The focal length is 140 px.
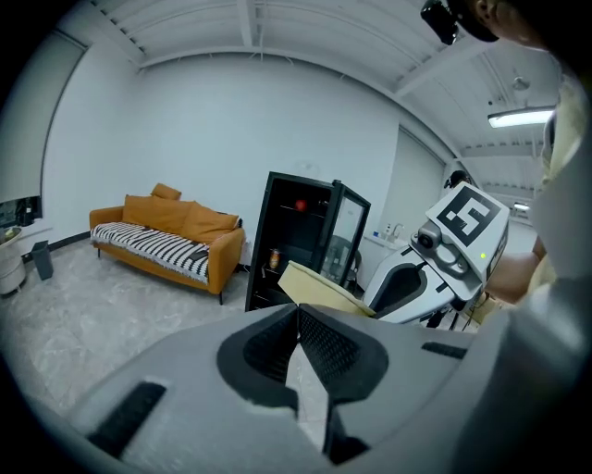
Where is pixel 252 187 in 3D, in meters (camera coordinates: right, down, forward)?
(-0.452, -0.512, 1.378)

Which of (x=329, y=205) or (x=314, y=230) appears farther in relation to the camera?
(x=314, y=230)

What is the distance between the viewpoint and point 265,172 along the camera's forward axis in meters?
1.359

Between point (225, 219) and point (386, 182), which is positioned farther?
point (386, 182)

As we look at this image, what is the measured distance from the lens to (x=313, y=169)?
4.023ft

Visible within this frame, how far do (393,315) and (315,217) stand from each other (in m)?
0.875

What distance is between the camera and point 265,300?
3.010 feet

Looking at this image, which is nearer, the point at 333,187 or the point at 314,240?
the point at 333,187

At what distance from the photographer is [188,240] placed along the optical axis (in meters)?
1.121

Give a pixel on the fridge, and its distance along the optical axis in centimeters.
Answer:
[299, 240], 103.6 centimeters

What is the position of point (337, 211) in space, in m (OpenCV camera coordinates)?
(0.187, -0.114, 0.618)

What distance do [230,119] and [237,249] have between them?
1.398m

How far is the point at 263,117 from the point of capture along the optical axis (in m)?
1.205

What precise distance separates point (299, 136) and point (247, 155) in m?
0.587

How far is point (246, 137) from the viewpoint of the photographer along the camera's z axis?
124.2cm

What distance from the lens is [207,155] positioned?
1230 mm

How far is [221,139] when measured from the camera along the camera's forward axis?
1207 mm

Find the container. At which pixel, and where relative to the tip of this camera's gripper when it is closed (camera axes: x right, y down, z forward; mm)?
(315, 282), offset (14, 0, 45)

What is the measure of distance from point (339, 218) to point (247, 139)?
129.6 cm
